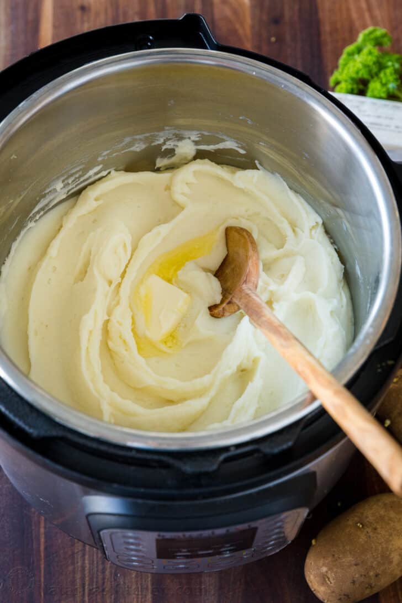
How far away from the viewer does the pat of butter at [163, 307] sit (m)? 0.726m
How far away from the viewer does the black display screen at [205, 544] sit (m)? 0.622m
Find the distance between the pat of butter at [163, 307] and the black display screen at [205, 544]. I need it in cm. 18.0cm
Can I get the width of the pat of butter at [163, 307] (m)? 0.032m
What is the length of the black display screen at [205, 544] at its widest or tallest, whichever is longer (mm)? 60mm
